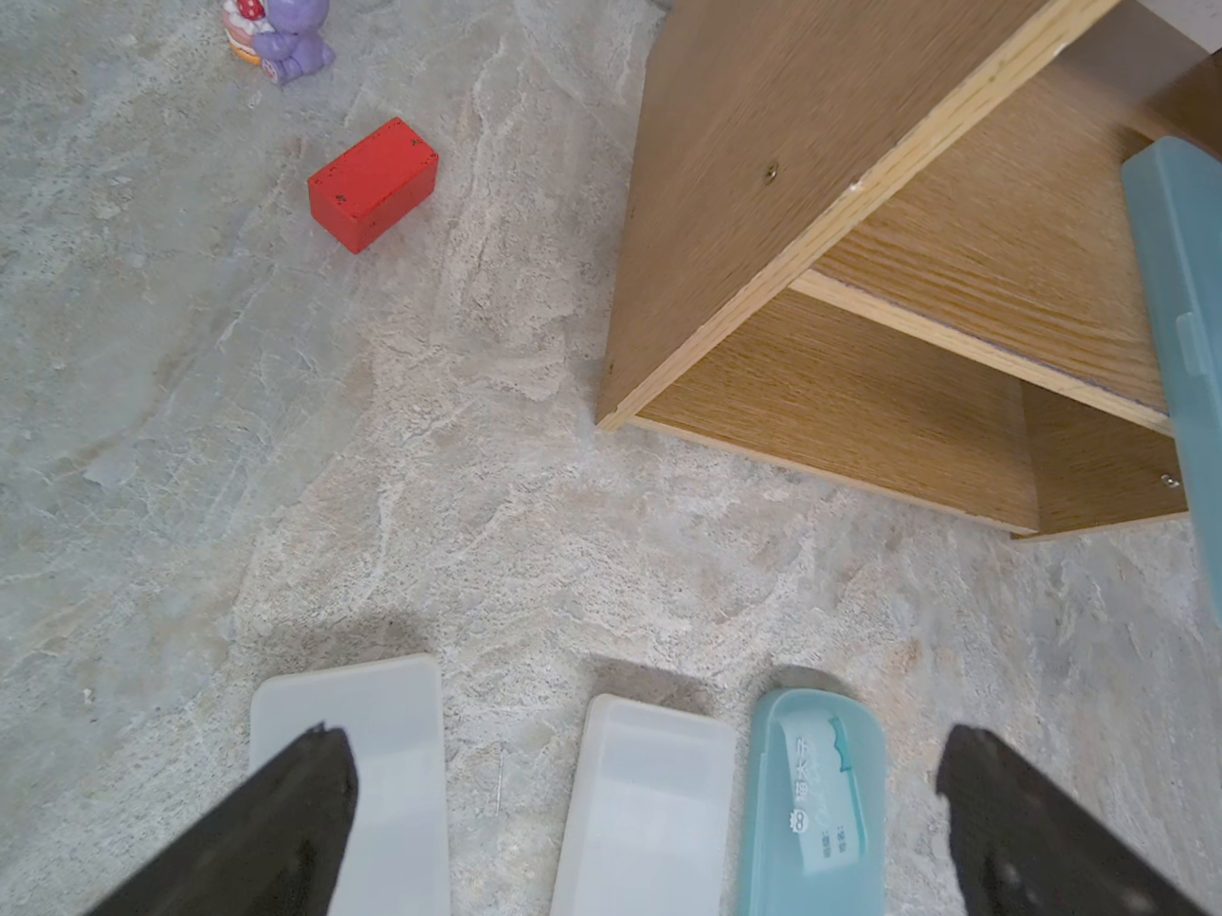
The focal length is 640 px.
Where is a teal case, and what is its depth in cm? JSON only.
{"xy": [811, 853], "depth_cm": 29.9}
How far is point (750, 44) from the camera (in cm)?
25.4
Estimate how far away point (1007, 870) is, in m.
0.076
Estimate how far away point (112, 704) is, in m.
0.230
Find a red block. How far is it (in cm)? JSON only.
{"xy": [375, 182], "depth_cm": 30.0}
